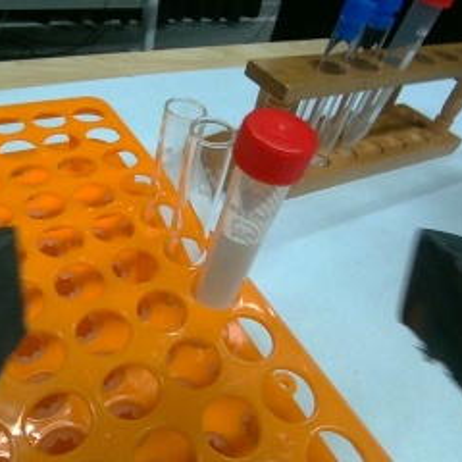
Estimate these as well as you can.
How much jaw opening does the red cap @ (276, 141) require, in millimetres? Best guess: 19 millimetres.
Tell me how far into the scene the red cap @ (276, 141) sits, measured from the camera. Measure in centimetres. Roughly 10.4 centimetres.
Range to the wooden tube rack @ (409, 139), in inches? Estimated at 13.8 inches.
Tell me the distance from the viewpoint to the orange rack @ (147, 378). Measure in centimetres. The orange rack @ (147, 378) sits about 13.4 centimetres away.
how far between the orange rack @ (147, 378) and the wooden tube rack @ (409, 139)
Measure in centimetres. Just about 32.3 centimetres.
